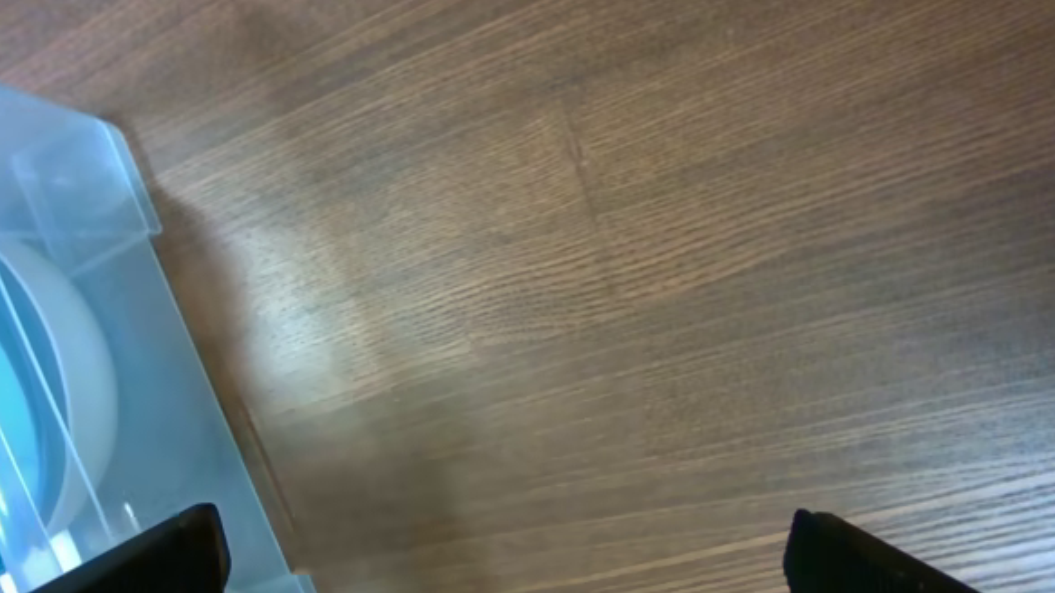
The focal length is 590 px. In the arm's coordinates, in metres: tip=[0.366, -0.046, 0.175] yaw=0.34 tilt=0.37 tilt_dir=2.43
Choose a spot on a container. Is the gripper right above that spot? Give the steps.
Container: at (46, 188)
Going straight down, the gripper lands at: (598, 354)
Error right in the image ≈ -0.244 m
Error up in the image ≈ 0.075 m
Image right, in the arm's axes = (cos(yaw), sin(yaw)) = (cos(0.34), sin(0.34)) = (0.943, 0.333)
Image up, in the arm's axes = (-sin(yaw), cos(yaw)) = (-0.333, 0.943)
Move = error right × image right + error up × image up = -0.244 × (0.943, 0.333) + 0.075 × (-0.333, 0.943) = (-0.255, -0.011) m
New position = tip + move = (0.366, -0.046) + (-0.255, -0.011) = (0.111, -0.057) m
Length of the move = √((-0.255)² + (-0.011)²) = 0.255 m
Lined up (within 0.02 m)? 0.255 ≥ 0.02, so no
